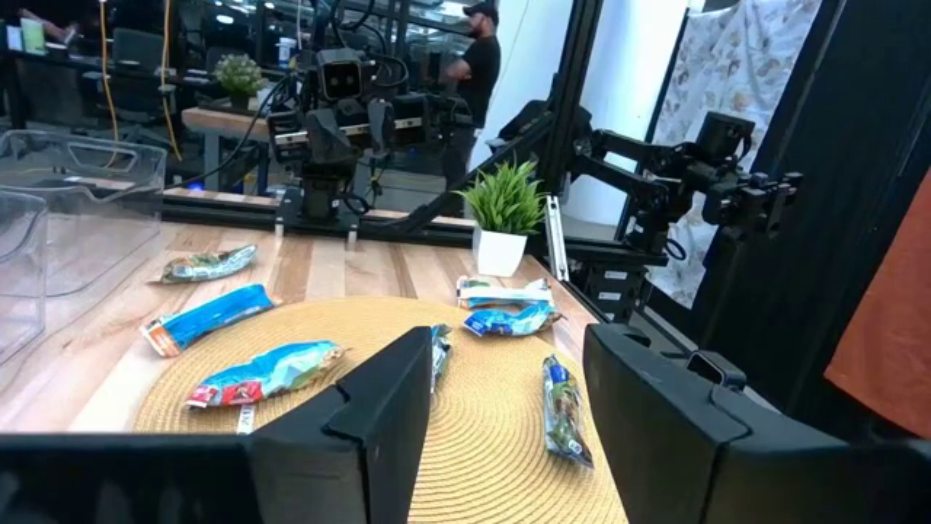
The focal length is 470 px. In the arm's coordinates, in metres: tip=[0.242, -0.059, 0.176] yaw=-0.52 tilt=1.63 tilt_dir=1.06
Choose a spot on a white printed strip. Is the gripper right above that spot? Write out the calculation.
White printed strip: pixel (248, 412)
Where the gripper would land: below the picture
Error right in the picture: about -0.142 m
Error up in the picture: about 0.191 m
Picture right, in the arm's axes = (cos(yaw), sin(yaw)) = (cos(-0.52), sin(-0.52)) = (0.868, -0.497)
Picture up, in the arm's axes = (-sin(yaw), cos(yaw)) = (0.497, 0.868)
Move = error right * picture right + error up * picture up = -0.142 * (0.868, -0.497) + 0.191 * (0.497, 0.868) = (-0.028, 0.236) m
Goal = tip + move = (0.242, -0.059) + (-0.028, 0.236) = (0.214, 0.177) m
Distance to move = sqrt((-0.028)^2 + 0.236^2) = 0.238 m
Lined up (within 0.02 m)? 0.238 >= 0.02, so no
